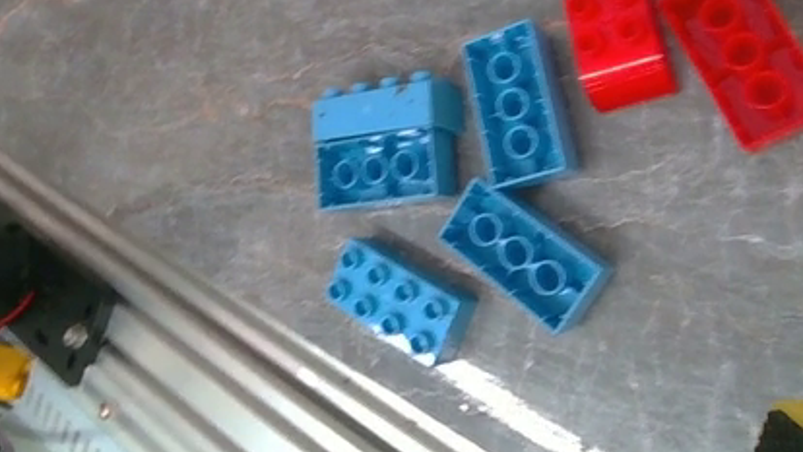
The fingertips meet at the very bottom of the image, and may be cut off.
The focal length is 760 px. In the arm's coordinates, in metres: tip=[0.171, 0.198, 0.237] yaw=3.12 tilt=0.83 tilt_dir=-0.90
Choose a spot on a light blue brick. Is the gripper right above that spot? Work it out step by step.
Light blue brick: pixel (509, 63)
Going straight down, the gripper lands at: (727, 324)
Error right in the image ≈ -0.075 m
Error up in the image ≈ 0.105 m
Image right, in the arm's axes = (cos(yaw), sin(yaw)) = (cos(3.12), sin(3.12)) = (-1.000, 0.022)
Image up, in the arm's axes = (-sin(yaw), cos(yaw)) = (-0.022, -1.000)
Move = error right * image right + error up * image up = -0.075 * (-1.000, 0.022) + 0.105 * (-0.022, -1.000) = (0.073, -0.107) m
Goal = tip + move = (0.171, 0.198) + (0.073, -0.107) = (0.244, 0.091) m
Distance to move = sqrt(0.073^2 + (-0.107)^2) = 0.130 m
Lined up (within 0.02 m)? 0.130 >= 0.02, so no
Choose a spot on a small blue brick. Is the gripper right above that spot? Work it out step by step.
Small blue brick: pixel (495, 233)
Going straight down, the gripper lands at: (727, 324)
Error right in the image ≈ -0.085 m
Error up in the image ≈ 0.035 m
Image right, in the arm's axes = (cos(yaw), sin(yaw)) = (cos(3.12), sin(3.12)) = (-1.000, 0.022)
Image up, in the arm's axes = (-sin(yaw), cos(yaw)) = (-0.022, -1.000)
Move = error right * image right + error up * image up = -0.085 * (-1.000, 0.022) + 0.035 * (-0.022, -1.000) = (0.084, -0.037) m
Goal = tip + move = (0.171, 0.198) + (0.084, -0.037) = (0.255, 0.161) m
Distance to move = sqrt(0.084^2 + (-0.037)^2) = 0.092 m
Lined up (within 0.02 m)? 0.092 >= 0.02, so no
